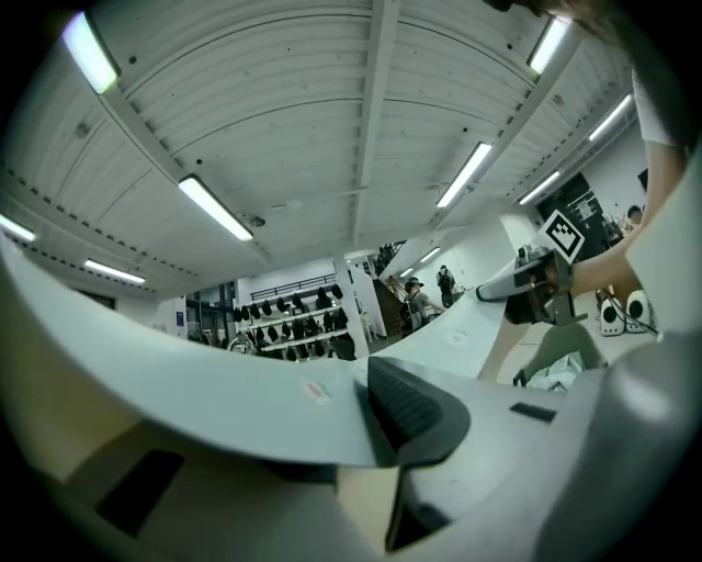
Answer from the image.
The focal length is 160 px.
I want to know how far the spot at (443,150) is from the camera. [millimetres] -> 1679 millimetres
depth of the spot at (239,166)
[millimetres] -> 1319 millimetres
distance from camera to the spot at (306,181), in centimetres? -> 183.7 centimetres
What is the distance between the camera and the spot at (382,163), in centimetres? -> 179.1 centimetres
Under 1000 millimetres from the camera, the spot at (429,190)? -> nope
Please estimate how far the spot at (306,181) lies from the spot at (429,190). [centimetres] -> 203.2 centimetres
